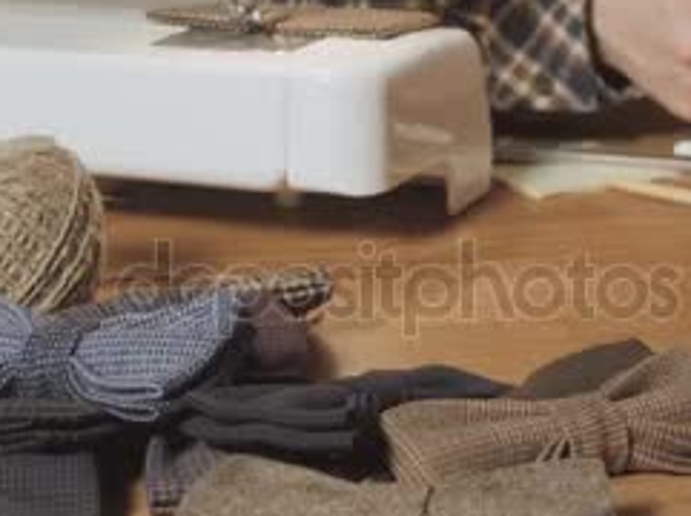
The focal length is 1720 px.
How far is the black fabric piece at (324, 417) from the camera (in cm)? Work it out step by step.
Edge pixels: (178, 419), (509, 389)
Actual size ≈ 11.8 cm
Apparent size = sqrt((509 - 178)^2 + (419 - 389)^2) = 332 px
Distance from the camera = focal length * actual size / apparent size = 1720 * 11.8 / 332 = 61.1 cm
